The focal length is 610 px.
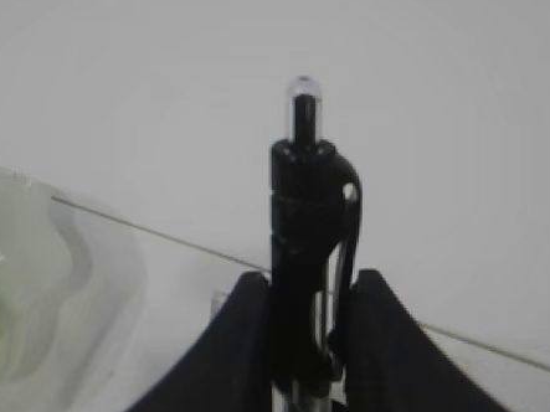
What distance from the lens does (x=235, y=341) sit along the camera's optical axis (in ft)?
0.299

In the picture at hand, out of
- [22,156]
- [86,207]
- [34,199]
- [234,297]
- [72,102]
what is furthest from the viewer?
[72,102]

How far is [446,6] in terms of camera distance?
68.0cm

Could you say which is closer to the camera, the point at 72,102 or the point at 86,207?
the point at 86,207

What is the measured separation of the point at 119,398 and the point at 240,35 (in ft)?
1.329

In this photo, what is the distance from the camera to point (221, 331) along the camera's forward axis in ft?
0.310

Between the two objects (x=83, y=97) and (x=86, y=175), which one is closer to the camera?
(x=86, y=175)

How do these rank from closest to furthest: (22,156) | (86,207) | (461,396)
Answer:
(461,396)
(86,207)
(22,156)

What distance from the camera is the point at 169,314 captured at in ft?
1.437

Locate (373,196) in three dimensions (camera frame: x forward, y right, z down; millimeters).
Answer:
(499, 81, -8)

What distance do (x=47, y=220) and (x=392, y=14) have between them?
44.1 cm

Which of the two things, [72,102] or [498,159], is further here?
[72,102]

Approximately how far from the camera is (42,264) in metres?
0.430

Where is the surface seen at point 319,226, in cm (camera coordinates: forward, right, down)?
(10.0, 0.7, 0.3)

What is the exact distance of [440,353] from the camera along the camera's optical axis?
0.287 feet

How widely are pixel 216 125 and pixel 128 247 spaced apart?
0.148m

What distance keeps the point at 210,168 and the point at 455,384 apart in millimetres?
461

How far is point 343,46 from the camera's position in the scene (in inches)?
25.10

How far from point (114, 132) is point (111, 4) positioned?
22.3 centimetres

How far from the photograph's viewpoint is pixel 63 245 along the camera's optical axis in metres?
0.419

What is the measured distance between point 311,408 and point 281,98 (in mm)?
490

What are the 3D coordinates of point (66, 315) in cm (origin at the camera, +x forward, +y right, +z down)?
(44.2, -14.4, 7.5)

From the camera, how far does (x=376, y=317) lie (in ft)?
0.318
